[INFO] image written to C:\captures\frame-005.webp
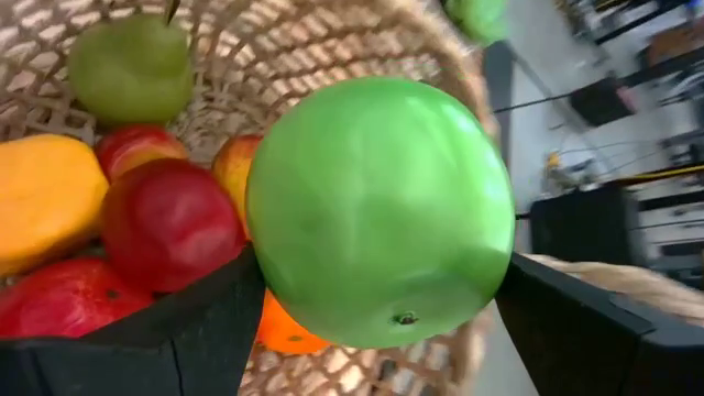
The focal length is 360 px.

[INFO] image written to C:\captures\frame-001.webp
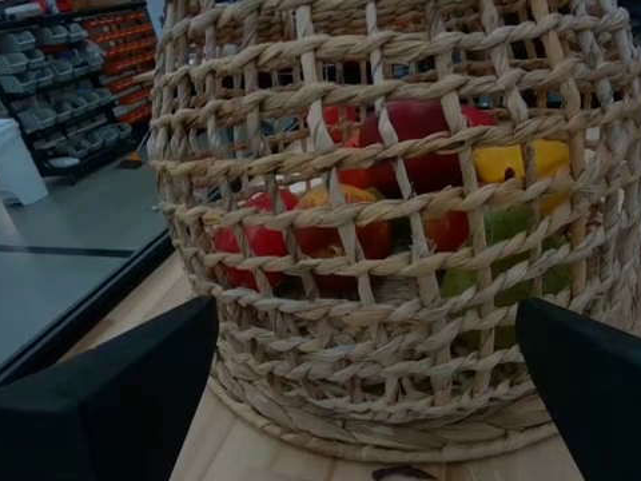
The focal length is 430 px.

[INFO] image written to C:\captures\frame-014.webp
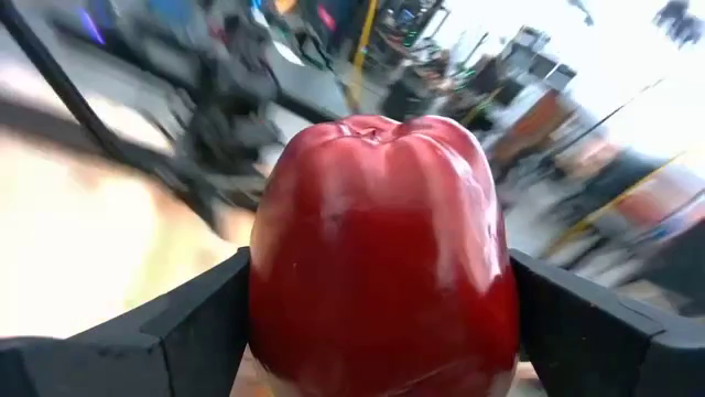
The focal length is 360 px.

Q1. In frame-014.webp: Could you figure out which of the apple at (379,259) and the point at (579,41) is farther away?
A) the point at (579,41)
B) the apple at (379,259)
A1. A

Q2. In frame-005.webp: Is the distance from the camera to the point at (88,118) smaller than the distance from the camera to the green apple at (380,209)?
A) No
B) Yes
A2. A

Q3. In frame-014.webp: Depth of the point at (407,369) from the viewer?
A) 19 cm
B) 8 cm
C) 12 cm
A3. B

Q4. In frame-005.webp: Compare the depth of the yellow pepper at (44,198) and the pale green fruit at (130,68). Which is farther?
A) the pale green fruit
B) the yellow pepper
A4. A

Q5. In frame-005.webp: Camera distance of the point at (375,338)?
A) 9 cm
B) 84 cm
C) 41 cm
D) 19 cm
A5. A

